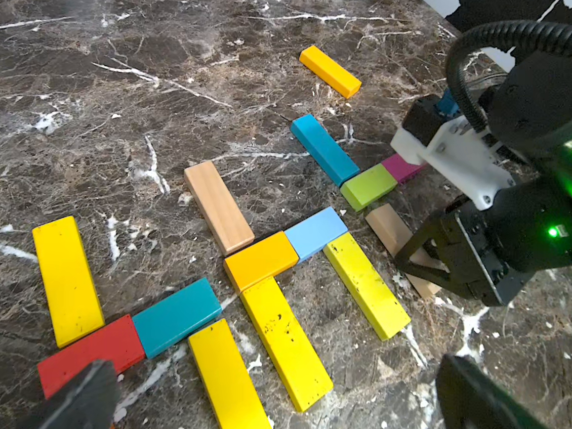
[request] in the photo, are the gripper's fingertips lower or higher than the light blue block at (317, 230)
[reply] Lower
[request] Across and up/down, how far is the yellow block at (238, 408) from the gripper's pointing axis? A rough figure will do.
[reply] 2 cm to the left, then 14 cm down
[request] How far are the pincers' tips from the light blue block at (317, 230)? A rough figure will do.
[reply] 23 cm
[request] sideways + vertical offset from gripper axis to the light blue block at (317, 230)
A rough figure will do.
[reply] 4 cm to the right, then 9 cm down
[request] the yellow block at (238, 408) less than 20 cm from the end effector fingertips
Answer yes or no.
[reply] Yes
